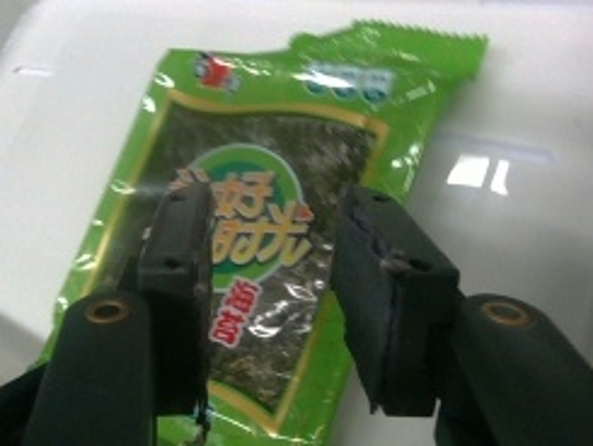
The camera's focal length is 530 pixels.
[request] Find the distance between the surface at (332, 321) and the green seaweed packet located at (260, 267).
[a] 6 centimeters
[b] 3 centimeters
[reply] [b]
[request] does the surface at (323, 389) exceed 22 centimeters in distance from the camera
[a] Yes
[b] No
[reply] [b]
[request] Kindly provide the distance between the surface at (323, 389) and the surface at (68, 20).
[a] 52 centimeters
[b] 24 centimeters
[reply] [b]
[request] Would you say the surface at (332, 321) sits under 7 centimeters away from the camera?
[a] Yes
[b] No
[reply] [b]
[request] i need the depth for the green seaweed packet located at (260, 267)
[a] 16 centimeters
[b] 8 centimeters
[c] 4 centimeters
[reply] [a]
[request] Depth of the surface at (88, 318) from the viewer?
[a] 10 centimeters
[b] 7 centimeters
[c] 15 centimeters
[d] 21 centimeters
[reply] [b]
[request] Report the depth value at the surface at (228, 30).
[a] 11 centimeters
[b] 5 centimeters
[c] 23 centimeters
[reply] [c]
